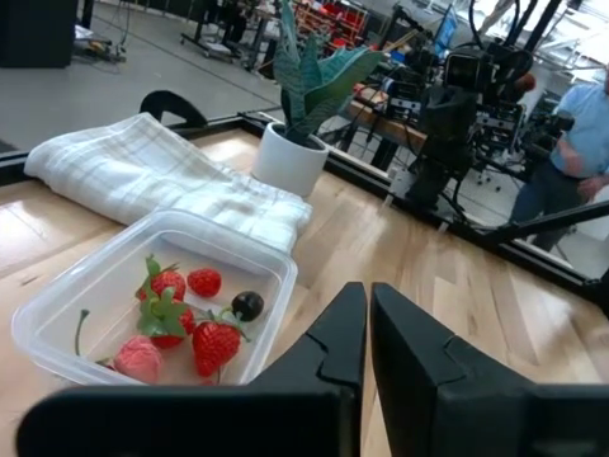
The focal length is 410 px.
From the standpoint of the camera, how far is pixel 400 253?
0.570 metres

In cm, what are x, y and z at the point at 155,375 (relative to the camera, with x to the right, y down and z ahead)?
(-8.8, 8.8, 25.1)

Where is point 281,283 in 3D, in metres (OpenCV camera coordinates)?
(-0.018, 0.044, 0.327)

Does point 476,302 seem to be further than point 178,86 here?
No

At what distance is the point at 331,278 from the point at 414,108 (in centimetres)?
29.1

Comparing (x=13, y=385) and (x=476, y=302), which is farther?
(x=476, y=302)

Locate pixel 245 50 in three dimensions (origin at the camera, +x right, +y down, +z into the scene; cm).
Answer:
(-70.8, -216.9, 507.7)

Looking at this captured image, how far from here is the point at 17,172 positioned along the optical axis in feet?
1.267

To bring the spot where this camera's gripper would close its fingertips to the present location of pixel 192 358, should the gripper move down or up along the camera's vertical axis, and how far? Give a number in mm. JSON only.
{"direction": "down", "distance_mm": 67}

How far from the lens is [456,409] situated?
0.051 meters

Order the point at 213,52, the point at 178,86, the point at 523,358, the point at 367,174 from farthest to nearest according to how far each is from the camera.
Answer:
the point at 213,52 → the point at 178,86 → the point at 367,174 → the point at 523,358

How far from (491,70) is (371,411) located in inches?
18.21

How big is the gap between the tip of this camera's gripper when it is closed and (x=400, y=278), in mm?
411

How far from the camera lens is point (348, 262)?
1.616ft

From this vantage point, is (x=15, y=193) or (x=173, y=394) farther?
(x=15, y=193)

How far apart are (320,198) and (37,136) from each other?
2267mm

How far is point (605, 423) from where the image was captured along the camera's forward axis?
0.110ft

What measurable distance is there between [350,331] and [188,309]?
0.752ft

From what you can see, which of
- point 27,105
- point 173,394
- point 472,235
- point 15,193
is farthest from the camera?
point 27,105

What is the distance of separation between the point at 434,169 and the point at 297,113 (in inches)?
10.80

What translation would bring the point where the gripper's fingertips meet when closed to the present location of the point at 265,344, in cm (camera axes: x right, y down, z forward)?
(-4.2, 5.0, 14.1)

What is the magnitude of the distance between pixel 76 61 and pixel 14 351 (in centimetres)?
412.6

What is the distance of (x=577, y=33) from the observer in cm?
371.2

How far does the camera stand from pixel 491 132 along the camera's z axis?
1.740 feet

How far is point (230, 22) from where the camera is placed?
16.373 feet

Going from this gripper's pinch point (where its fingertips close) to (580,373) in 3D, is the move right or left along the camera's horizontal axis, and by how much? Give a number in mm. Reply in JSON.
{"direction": "right", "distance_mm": 308}

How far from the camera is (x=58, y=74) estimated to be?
328.0cm
